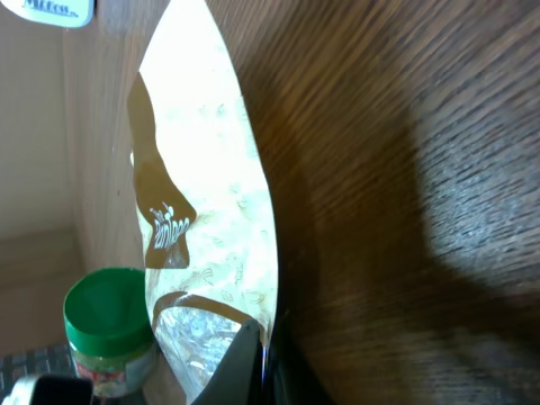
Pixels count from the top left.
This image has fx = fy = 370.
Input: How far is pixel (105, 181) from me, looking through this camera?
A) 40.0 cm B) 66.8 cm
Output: A
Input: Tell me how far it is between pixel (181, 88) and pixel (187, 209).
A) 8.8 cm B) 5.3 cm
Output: B
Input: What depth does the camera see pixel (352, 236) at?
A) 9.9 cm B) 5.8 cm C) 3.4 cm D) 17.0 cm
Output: A
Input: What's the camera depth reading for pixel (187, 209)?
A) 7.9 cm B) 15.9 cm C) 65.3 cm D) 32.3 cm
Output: B
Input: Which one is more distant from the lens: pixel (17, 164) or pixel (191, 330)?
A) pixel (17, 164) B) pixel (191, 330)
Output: A
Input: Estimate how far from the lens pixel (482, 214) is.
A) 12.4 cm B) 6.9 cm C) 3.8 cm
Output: B
